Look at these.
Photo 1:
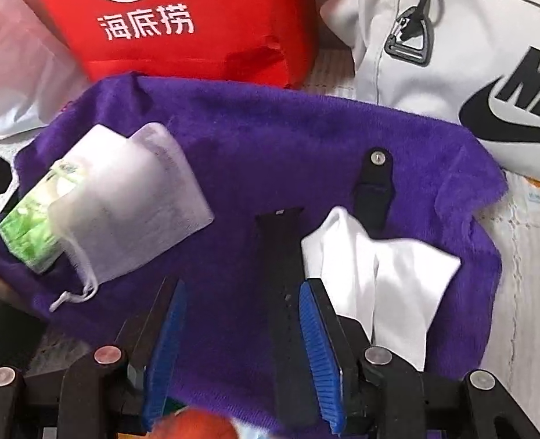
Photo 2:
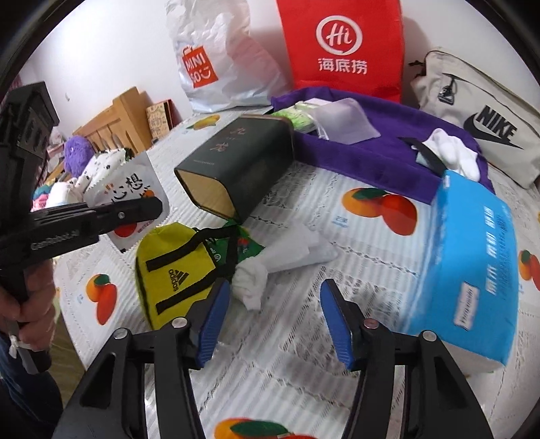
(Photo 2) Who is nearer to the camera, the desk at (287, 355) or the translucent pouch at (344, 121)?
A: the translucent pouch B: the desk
B: the desk
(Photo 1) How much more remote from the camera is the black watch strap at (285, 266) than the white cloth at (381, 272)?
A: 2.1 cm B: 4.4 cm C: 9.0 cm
B: 4.4 cm
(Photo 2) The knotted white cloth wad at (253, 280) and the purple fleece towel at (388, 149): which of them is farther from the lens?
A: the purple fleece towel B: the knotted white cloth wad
A: the purple fleece towel
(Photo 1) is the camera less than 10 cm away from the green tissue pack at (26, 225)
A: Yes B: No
B: No
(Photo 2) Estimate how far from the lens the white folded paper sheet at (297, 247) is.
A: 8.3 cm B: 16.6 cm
B: 16.6 cm
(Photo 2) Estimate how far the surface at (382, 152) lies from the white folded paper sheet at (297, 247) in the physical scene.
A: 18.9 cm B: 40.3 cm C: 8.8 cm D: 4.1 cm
A: 18.9 cm
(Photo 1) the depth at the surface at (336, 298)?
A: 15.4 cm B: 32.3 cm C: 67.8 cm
A: 15.4 cm
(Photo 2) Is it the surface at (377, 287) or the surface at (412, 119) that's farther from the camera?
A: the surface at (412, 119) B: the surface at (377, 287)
A: the surface at (412, 119)
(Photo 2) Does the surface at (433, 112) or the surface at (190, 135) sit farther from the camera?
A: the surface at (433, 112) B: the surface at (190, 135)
B: the surface at (190, 135)
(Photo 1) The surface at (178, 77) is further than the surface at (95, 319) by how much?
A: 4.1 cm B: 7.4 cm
B: 7.4 cm
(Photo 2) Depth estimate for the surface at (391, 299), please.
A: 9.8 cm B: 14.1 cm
B: 14.1 cm
